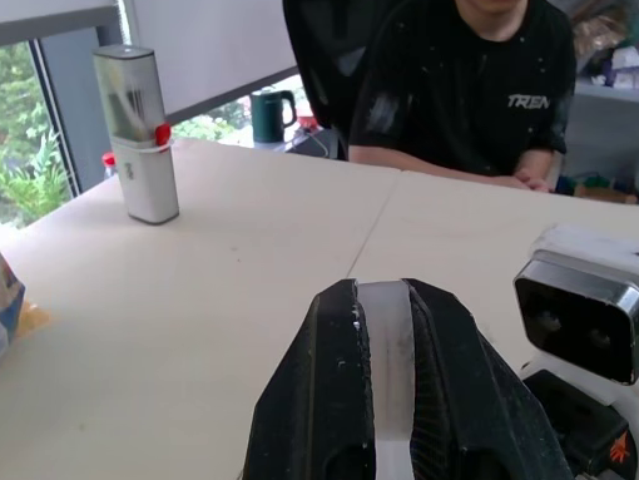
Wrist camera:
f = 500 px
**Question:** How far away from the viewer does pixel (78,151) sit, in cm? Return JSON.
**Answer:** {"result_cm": 103.9}

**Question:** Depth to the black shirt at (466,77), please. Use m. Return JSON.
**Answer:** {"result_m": 0.911}

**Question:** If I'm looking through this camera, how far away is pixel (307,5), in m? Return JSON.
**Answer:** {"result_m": 1.069}

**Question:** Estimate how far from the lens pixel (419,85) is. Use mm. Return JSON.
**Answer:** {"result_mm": 915}

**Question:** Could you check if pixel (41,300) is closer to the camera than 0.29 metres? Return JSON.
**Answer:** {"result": false}

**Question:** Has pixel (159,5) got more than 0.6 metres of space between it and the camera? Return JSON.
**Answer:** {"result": true}

